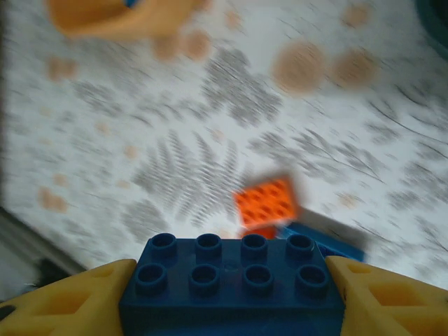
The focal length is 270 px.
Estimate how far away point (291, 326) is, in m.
0.07
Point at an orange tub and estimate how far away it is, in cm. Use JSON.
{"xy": [134, 19], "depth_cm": 21.7}
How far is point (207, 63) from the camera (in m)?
0.26
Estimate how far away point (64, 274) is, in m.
0.41
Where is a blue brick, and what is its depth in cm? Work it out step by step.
Position in the image: (207, 278)
Edges: (127, 285), (332, 280)
Apparent size = √((332 - 127)² + (285 - 280)²) = 205 px
Physical size ≈ 5.9 cm
Depth = focal length · physical size / apparent size = 270 · 5.9 / 205 = 7.8 cm
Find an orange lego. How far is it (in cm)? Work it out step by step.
Position in the image: (264, 204)
Edges: (240, 212), (294, 196)
Apparent size = √((294 - 240)² + (212 - 196)²) = 56 px
Physical size ≈ 4.7 cm
Depth = focal length · physical size / apparent size = 270 · 4.7 / 56 = 22.7 cm
